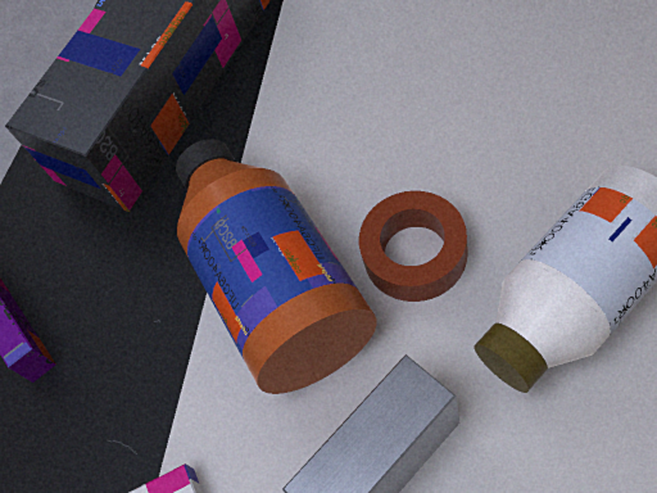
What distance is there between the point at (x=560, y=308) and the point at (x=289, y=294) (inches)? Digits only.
4
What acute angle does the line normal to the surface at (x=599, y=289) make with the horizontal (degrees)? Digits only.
58
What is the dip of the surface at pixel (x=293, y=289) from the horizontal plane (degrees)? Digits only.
8
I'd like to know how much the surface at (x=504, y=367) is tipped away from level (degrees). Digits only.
89
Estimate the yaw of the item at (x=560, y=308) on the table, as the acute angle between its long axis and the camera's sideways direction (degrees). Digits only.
45
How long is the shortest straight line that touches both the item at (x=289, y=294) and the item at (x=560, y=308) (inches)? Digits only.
2
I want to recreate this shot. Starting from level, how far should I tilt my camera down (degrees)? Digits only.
61
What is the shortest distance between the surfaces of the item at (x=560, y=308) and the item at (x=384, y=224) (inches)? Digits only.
1
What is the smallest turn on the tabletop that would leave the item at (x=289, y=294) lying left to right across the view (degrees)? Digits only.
60
